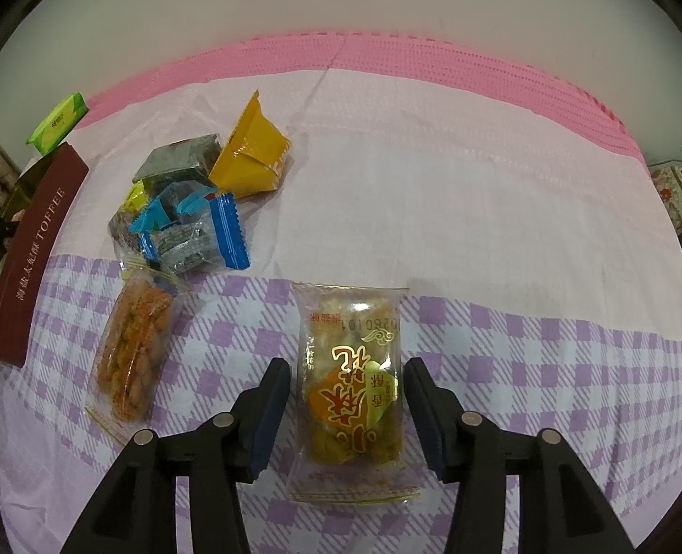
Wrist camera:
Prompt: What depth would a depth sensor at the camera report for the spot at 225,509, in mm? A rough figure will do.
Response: Close to 42mm.

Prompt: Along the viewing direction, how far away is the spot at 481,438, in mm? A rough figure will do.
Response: 62mm or so.

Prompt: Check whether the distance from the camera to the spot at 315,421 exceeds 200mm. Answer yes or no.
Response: No.

